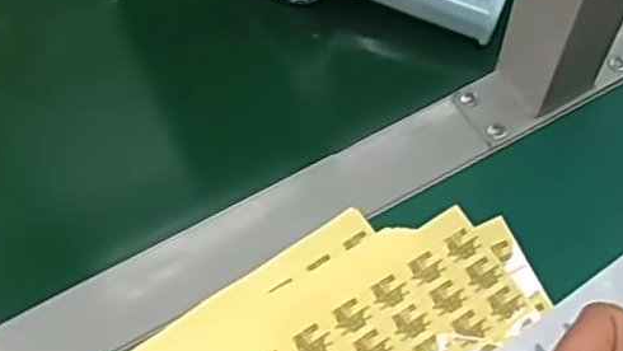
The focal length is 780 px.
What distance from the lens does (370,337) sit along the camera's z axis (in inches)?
14.24

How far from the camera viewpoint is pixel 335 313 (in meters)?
0.365

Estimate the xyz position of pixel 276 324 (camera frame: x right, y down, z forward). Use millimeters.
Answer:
(-16, 69, 366)

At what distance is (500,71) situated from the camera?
0.425 metres

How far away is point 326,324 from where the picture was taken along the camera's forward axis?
36.4 cm

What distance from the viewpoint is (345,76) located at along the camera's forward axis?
2.792ft

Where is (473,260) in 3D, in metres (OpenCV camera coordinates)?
(0.079, 0.041, 0.380)

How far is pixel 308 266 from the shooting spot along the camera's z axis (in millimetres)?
387

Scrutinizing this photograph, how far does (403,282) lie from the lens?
1.226 feet

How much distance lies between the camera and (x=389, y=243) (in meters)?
0.386

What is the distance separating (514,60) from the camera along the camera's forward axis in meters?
0.409

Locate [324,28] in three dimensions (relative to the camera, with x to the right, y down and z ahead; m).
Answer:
(0.009, -0.092, 0.484)
